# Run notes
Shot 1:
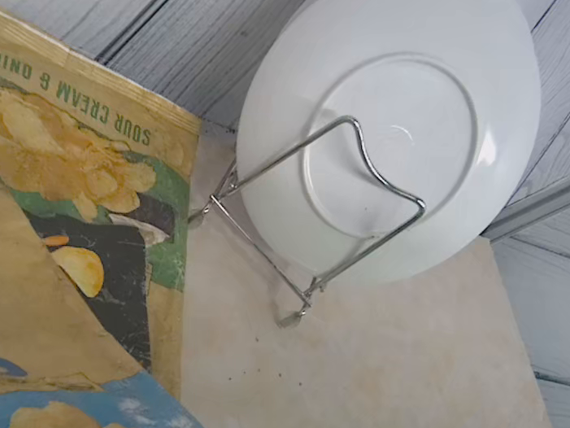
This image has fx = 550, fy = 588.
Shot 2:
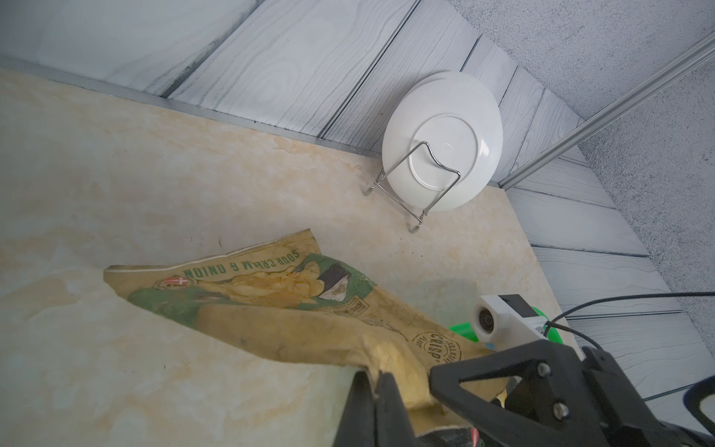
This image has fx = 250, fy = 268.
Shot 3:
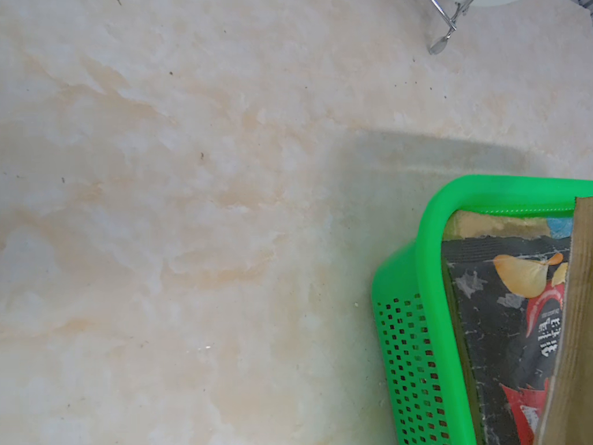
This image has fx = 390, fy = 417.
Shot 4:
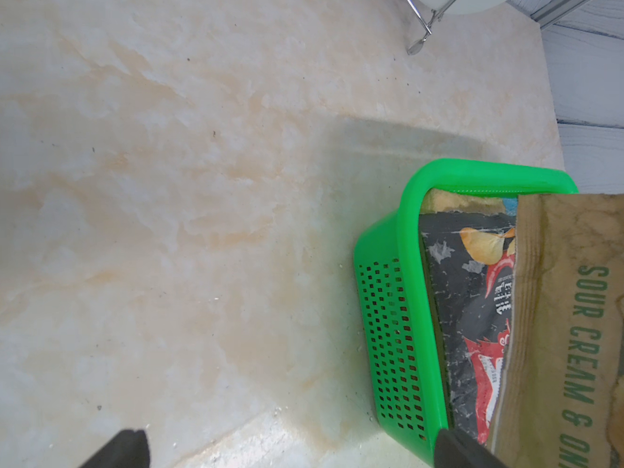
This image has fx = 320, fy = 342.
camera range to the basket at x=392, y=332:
26.4 cm
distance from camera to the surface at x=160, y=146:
22.1 cm
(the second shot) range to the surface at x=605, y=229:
66.0 cm
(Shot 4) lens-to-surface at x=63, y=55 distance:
19.4 cm
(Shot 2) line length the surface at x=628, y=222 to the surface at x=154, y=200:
95.5 cm
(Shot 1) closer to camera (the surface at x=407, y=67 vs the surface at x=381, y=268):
The surface at x=407, y=67
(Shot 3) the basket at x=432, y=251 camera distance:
23.2 cm
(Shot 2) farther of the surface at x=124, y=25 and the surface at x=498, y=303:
The surface at x=124, y=25
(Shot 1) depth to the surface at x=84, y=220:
32.2 cm
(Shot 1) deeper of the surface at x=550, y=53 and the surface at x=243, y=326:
The surface at x=550, y=53
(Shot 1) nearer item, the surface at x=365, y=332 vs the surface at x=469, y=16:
The surface at x=469, y=16
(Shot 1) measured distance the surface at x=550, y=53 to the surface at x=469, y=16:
25.2 cm
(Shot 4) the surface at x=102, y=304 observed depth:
18.4 cm
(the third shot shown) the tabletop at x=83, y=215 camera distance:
22.3 cm
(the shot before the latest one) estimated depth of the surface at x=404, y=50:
42.0 cm
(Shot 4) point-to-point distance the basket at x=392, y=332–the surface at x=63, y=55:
29.5 cm
